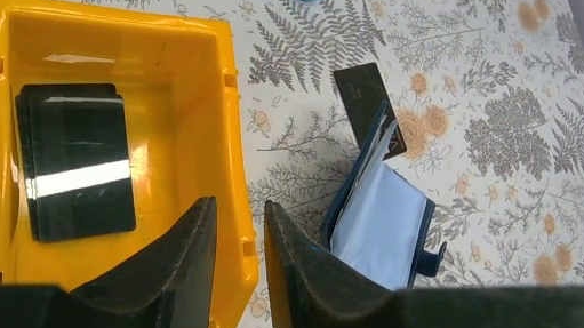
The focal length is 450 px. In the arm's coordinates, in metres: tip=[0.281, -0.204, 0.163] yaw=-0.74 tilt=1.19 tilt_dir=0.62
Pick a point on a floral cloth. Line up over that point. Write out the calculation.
Floral cloth: pixel (464, 23)
Spot straight below the gripper: (128, 239)
Error right in the picture ≈ 0.339 m
Error up in the picture ≈ 0.241 m
Picture right, in the arm's axes = (cos(yaw), sin(yaw)) = (cos(-0.74), sin(-0.74)) = (0.738, -0.674)
Picture up, in the arm's axes = (-sin(yaw), cos(yaw)) = (0.674, 0.738)
Move = error right × picture right + error up × picture up = 0.339 × (0.738, -0.674) + 0.241 × (0.674, 0.738) = (0.413, -0.051) m
Target = tip + move = (0.281, -0.204) + (0.413, -0.051) = (0.694, -0.255) m
Distance to move = √(0.413² + (-0.051)²) = 0.416 m
Lined up before the move (within 0.02 m)? 0.416 ≥ 0.02, so no
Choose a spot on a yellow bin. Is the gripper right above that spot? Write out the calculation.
Yellow bin: pixel (169, 65)
Spot straight below the gripper: (128, 239)
Error right in the picture ≈ 0.007 m
Error up in the picture ≈ 0.100 m
Picture right, in the arm's axes = (cos(yaw), sin(yaw)) = (cos(-0.74), sin(-0.74)) = (0.738, -0.674)
Picture up, in the arm's axes = (-sin(yaw), cos(yaw)) = (0.674, 0.738)
Move = error right × picture right + error up × picture up = 0.007 × (0.738, -0.674) + 0.100 × (0.674, 0.738) = (0.073, 0.069) m
Target = tip + move = (0.281, -0.204) + (0.073, 0.069) = (0.354, -0.135) m
Distance to move = √(0.073² + 0.069²) = 0.100 m
Lined up (within 0.02 m)? 0.100 ≥ 0.02, so no
